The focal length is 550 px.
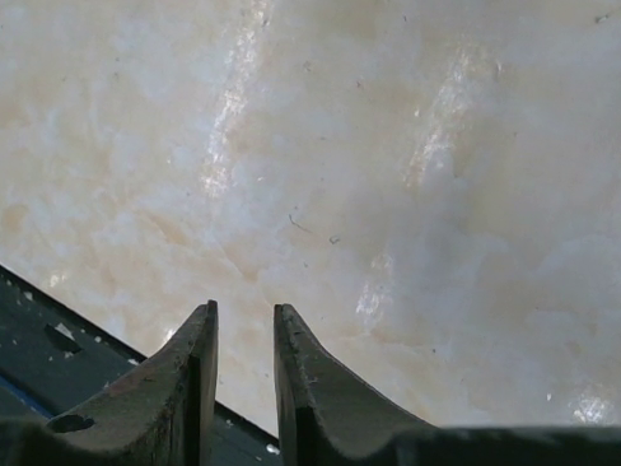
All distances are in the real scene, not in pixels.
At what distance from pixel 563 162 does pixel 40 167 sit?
221 mm

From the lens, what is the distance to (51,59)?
23.7 cm

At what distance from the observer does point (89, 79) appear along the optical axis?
0.23m

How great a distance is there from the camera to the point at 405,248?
0.639ft

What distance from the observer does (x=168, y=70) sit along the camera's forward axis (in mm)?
215

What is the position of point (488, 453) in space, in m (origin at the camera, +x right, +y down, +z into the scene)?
(0.011, 0.013, 0.034)

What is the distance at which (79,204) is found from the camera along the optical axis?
249mm

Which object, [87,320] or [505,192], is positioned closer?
[505,192]

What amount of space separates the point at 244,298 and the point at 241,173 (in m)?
0.05

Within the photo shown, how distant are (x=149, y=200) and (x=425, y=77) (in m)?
0.12

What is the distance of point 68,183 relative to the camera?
0.25 metres

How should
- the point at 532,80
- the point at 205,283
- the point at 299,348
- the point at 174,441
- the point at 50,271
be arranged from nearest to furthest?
the point at 174,441 < the point at 299,348 < the point at 532,80 < the point at 205,283 < the point at 50,271

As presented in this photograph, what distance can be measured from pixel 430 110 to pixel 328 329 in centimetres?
8.8

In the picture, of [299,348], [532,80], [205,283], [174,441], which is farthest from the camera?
[205,283]

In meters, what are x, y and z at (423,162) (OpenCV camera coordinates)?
(0.037, -0.023, 0.186)

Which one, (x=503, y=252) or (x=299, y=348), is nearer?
(x=299, y=348)

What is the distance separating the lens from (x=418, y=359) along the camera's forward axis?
0.662 feet

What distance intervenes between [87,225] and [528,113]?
7.48 inches

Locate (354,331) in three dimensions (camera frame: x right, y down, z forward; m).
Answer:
(0.016, 0.037, 0.209)

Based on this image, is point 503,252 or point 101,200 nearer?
point 503,252

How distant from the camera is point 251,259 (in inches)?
8.65

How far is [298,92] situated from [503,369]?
11.9 cm

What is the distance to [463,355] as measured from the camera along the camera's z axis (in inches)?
7.69
